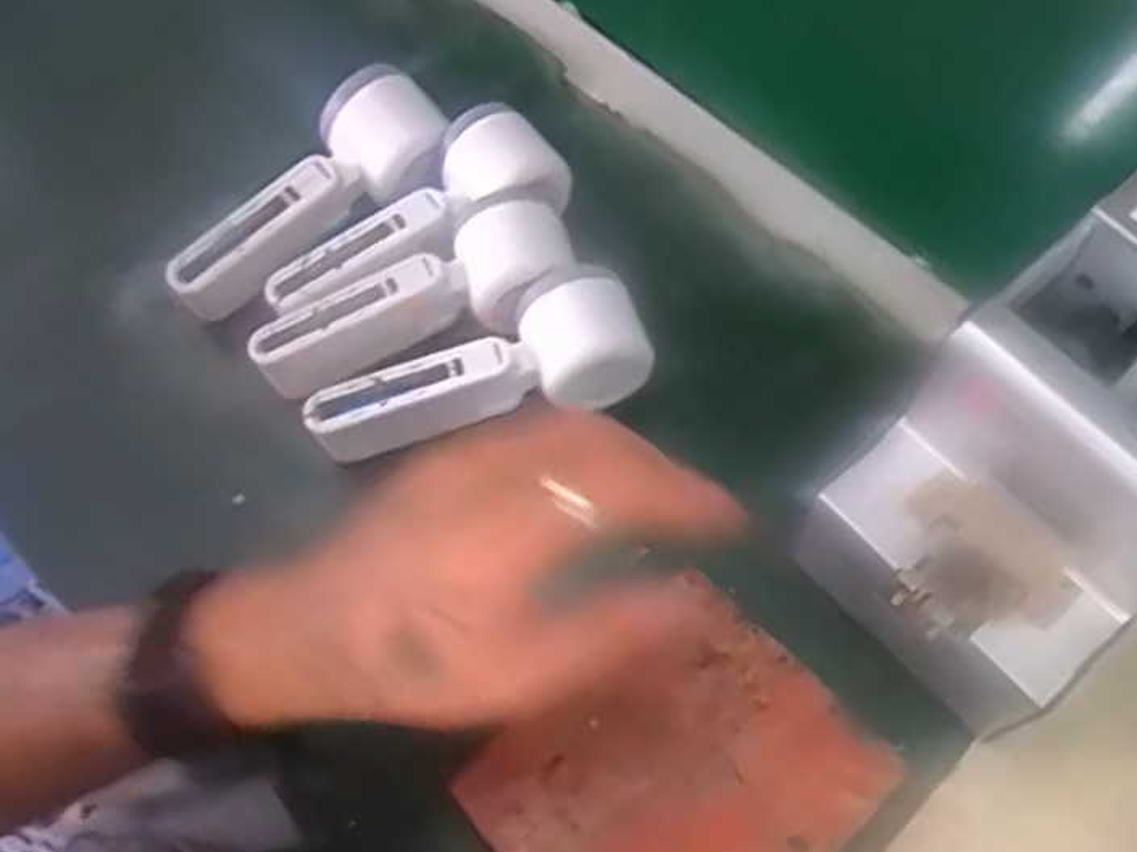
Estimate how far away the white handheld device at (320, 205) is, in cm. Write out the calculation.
Edges: (196, 316), (423, 89)
Real size ≈ 16.4 cm
Size in the image = √((423 − 196)² + (316 − 89)²) = 321 px
Focal length ≈ 990 px
Depth = focal length × real size ÷ size in the image = 990 × 16.4 ÷ 321 = 50.6 cm
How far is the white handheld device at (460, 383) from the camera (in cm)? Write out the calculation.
Edges: (330, 457), (637, 309)
Real size ≈ 16.3 cm
Size in the image = √((637 − 330)² + (457 − 309)²) = 341 px
Depth = focal length × real size ÷ size in the image = 990 × 16.3 ÷ 341 = 47.3 cm
